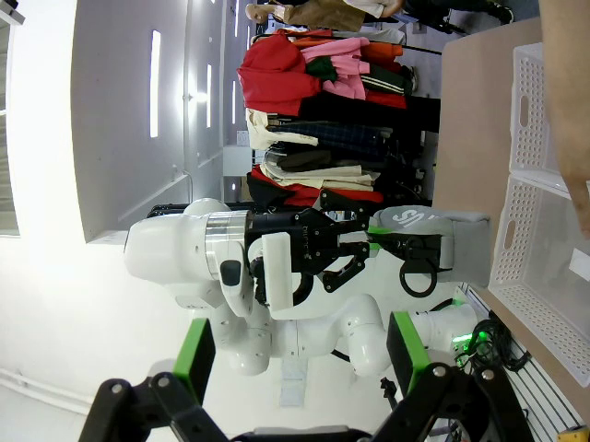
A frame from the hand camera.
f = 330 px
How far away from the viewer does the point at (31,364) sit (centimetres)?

About 198.8 cm.

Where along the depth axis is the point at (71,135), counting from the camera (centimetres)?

Approximately 160.0 cm.

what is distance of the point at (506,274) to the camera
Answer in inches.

Looks like 20.3 in.

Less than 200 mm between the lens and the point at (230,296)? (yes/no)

No.

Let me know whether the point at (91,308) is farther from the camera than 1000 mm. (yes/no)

Yes.

